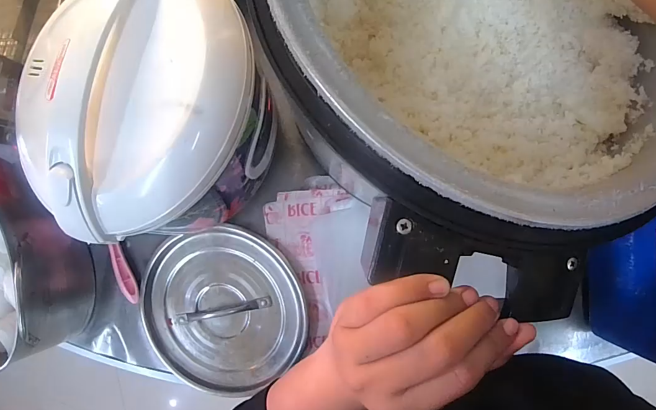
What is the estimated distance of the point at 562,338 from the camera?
18.48 inches

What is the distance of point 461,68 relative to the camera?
0.342 metres

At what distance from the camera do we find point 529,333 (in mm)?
175

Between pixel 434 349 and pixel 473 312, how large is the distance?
0.091ft

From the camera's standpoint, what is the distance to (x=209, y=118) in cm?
26.5

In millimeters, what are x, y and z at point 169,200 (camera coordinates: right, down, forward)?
(-122, 0, 278)

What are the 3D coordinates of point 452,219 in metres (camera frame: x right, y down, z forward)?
(0.061, 0.008, 0.182)

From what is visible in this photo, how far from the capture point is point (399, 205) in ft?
0.597

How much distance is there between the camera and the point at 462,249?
7.20 inches

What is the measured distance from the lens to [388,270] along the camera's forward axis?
18.2cm

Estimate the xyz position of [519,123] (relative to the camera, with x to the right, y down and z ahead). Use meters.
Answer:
(0.160, -0.066, 0.289)

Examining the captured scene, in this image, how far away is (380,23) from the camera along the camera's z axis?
0.312m

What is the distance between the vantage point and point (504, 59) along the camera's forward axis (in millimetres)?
336
